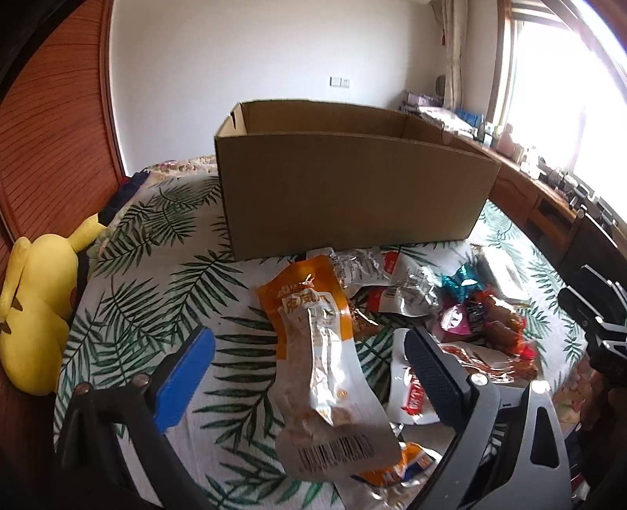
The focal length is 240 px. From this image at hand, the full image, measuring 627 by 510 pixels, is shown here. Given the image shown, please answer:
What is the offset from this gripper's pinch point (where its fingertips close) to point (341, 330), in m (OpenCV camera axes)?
(0.019, 0.011, 0.022)

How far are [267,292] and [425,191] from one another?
0.175 metres

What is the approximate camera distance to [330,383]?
0.410ft

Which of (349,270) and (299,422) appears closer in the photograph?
(299,422)

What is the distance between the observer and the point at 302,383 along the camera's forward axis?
0.396 feet

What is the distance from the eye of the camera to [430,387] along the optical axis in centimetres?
7.8

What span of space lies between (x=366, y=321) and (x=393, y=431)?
0.083 meters

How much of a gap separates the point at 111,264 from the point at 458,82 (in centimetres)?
231.6

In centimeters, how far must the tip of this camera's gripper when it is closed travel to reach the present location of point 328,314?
2.7

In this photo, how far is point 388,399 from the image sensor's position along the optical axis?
5.53 inches

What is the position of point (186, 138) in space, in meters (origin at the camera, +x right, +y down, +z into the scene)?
(-1.032, -1.005, 1.595)

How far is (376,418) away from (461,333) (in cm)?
11.4

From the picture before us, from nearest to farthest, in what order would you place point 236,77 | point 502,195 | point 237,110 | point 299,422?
point 299,422 < point 237,110 < point 502,195 < point 236,77

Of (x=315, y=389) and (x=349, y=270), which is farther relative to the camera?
(x=349, y=270)

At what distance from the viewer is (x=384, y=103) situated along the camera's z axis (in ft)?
5.777

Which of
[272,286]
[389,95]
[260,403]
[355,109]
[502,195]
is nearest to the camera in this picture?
[260,403]

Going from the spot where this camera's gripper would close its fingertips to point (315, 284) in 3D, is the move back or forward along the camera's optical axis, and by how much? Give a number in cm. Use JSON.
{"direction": "forward", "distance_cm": 5.0}

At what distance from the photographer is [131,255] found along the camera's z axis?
220mm

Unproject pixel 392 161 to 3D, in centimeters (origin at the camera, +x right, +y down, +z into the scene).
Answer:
(6.6, -8.2, 17.9)

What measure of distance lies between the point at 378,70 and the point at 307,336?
7.359 ft

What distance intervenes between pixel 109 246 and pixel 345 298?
0.951ft

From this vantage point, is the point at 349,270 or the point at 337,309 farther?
the point at 349,270

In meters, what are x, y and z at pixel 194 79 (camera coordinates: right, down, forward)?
(-0.889, -1.375, 1.276)

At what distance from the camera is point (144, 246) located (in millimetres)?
232

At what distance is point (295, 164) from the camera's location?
167 mm

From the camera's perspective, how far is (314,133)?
0.498 ft

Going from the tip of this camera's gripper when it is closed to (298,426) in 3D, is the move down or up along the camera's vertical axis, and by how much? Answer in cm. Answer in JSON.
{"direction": "down", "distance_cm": 5.4}
